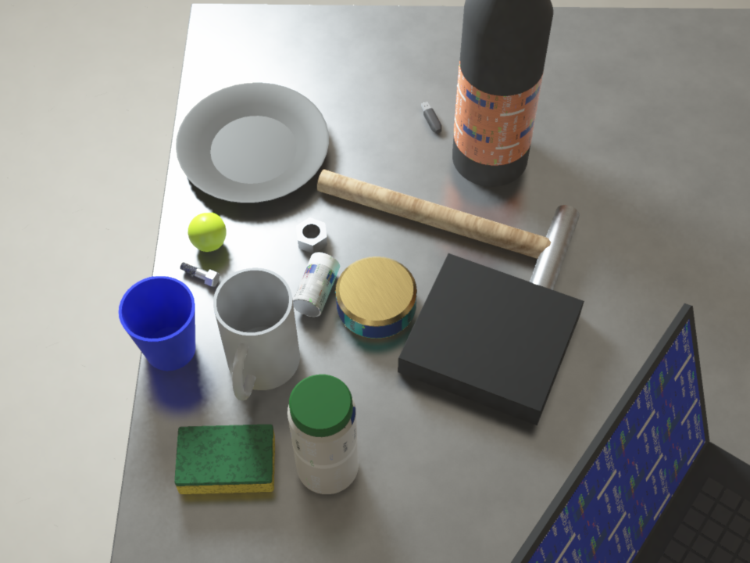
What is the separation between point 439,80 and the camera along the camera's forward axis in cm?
137.6

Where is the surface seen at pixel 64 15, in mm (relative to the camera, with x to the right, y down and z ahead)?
(-670, -574, 2445)

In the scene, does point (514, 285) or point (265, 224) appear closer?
point (514, 285)

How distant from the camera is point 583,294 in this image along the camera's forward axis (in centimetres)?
121.5

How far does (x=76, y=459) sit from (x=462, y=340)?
0.98m

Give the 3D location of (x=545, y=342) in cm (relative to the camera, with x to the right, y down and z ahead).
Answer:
(17.3, 6.1, 114.8)

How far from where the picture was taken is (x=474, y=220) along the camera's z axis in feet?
4.05

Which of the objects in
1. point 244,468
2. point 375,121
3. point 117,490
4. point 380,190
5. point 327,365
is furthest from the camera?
point 117,490

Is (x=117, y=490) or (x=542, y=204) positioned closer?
(x=542, y=204)

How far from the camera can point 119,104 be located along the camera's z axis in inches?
91.02

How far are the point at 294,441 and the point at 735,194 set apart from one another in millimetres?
600

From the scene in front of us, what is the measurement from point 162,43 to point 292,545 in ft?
5.16

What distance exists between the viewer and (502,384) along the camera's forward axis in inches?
44.23

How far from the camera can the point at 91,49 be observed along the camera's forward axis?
7.847ft

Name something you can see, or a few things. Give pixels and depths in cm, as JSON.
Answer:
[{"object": "plug", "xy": [431, 118], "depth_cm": 133.0}, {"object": "box", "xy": [491, 338], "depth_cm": 115.1}]

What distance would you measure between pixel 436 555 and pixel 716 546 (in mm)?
261

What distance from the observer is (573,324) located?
1.16 metres

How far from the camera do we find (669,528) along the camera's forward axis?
3.494 feet
